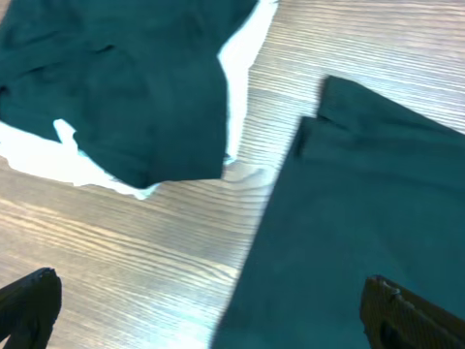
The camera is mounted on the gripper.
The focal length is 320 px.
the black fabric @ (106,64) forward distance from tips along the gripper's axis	21.7 cm
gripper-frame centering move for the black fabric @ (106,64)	left: 9.3 cm; up: 3.9 cm
